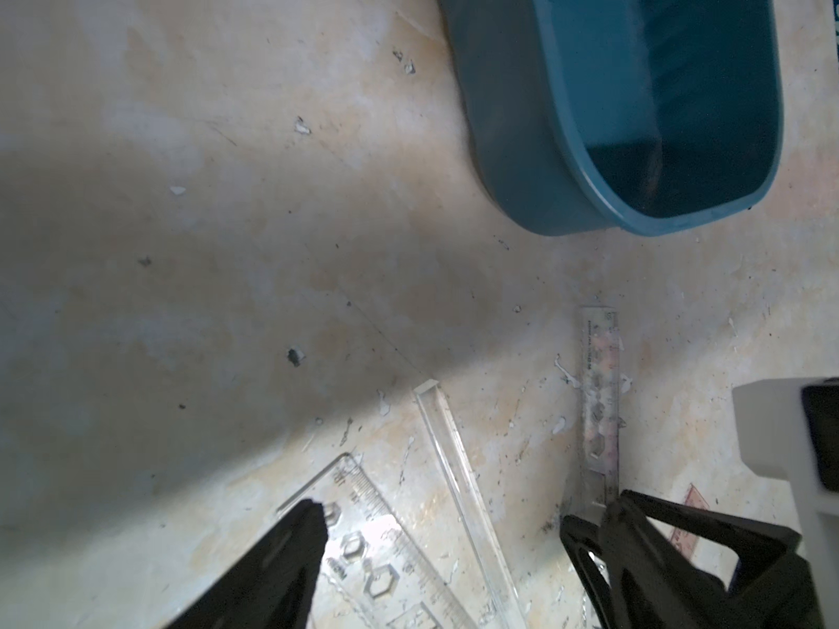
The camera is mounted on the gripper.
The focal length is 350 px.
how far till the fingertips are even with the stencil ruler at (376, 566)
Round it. 2 cm
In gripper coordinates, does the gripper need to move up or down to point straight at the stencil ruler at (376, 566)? down
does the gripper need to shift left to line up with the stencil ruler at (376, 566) yes
